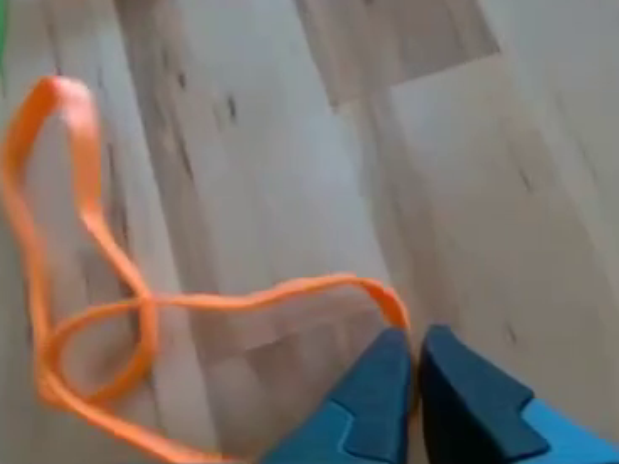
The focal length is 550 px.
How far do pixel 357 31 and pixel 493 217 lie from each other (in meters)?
0.058

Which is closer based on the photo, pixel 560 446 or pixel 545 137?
pixel 560 446

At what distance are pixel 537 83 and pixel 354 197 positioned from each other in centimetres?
5.2

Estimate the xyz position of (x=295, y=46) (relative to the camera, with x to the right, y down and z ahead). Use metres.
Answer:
(-0.003, -0.045, 0.137)

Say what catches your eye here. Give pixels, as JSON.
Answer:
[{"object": "orange band", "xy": [96, 315]}]

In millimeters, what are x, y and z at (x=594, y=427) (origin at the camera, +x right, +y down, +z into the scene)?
(56, 39, 100)

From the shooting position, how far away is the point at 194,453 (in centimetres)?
10.9

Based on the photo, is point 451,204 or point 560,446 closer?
point 560,446

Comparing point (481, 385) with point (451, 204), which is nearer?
point (481, 385)

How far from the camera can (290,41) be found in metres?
0.137

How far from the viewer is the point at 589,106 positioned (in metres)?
0.121

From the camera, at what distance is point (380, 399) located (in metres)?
0.071

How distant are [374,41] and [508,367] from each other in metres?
0.083

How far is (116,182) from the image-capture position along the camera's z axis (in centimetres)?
13.2

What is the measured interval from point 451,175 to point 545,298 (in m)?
0.034

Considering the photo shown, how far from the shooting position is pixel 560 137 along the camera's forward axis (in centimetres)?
12.0

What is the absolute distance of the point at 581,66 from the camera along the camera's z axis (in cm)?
12.5

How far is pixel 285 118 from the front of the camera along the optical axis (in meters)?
0.131
